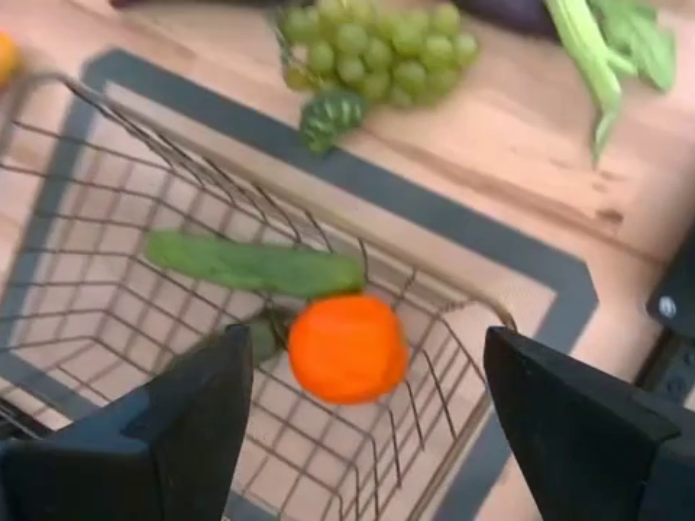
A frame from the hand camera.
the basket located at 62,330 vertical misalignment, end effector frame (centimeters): down 13.3
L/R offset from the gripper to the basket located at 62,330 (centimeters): left 23.7
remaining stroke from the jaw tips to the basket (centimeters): 25.1
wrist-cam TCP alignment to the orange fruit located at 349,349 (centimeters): left 0.1, then down 8.7
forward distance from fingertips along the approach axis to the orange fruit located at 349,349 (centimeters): 14.4
